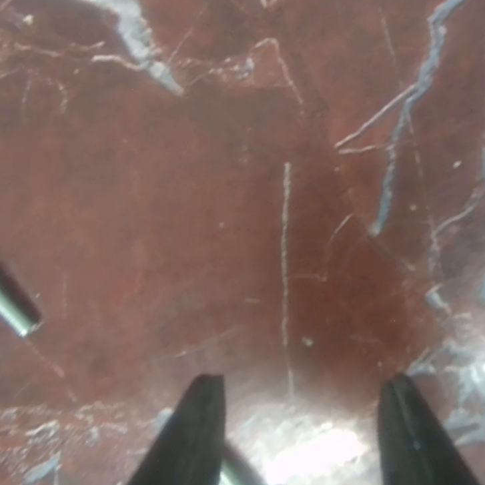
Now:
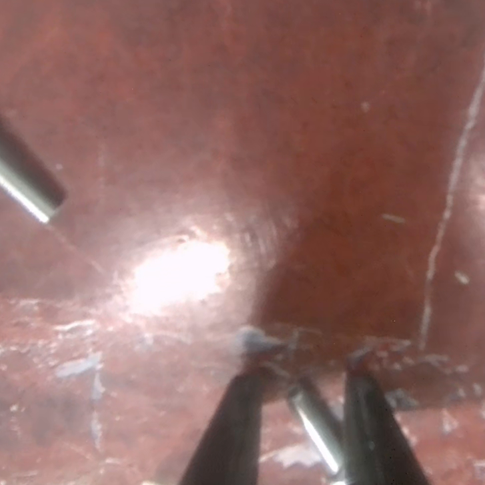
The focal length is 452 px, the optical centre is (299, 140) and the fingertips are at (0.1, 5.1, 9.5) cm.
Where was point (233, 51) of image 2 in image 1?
[141, 202]
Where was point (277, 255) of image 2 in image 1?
[181, 341]
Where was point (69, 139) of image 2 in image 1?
[44, 274]
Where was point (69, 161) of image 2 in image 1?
[43, 290]
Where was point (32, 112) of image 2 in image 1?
[22, 259]
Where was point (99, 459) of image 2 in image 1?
out of view
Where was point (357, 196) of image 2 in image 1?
[226, 287]
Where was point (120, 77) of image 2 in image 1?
[76, 228]
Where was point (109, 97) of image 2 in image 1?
[69, 242]
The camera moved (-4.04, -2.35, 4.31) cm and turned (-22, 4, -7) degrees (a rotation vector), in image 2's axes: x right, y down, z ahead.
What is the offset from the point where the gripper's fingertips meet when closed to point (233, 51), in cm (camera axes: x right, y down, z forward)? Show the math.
Match in image 1: (141, 202)
Lens distortion: small
Corrected for the turn = (141, 202) rotated by (22, -4, 7) degrees = (103, 2)
Shift in x = 103 - 233 = -130 px
Pixels from centre = 103 - 299 = -196 px
Depth = (focal length * move right - pixels from centre * move ahead) / shift = (452 * (-4.04) - (-196) * 4.31) / (-130) = (-1826.08 - (-844.76)) / (-130) = -981.32 / (-130) = 7.5 cm
Right of the camera = (x - centre x) * depth / focal length = (233 - 299) * 7.5 / 452 = -1.1 cm
Down from the camera = (y - centre y) * depth / focal length = (51 - 140) * 7.5 / 452 = -1.5 cm
Offset = (right, down, depth) - fingertips = (-1.1, -1.5, 7.5) - (0.1, 5.1, 9.5) = (-1.2, -6.6, -2.0) cm
If I closed now, would that point be between the fingertips? no
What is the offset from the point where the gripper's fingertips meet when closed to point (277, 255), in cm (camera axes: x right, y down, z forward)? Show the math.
Match in image 1: (181, 341)
Lens distortion: small
Corrected for the turn = (181, 341) rotated by (22, -4, 7) degrees = (145, 142)
Shift in x = 145 - 277 = -132 px
Pixels from centre = 145 - 299 = -154 px
Depth = (focal length * move right - pixels from centre * move ahead) / shift = (452 * (-4.04) - (-154) * 4.31) / (-132) = (-1826.08 - (-663.74)) / (-132) = -1162.34 / (-132) = 8.8 cm
Right of the camera ≈ -0.4 cm
Down from the camera ≈ 2.1 cm
Offset = (right, down, depth) - fingertips = (-0.4, 2.1, 8.8) - (0.1, 5.1, 9.5) = (-0.5, -3.0, -0.7) cm
If I closed now, would that point be between the fingertips? no
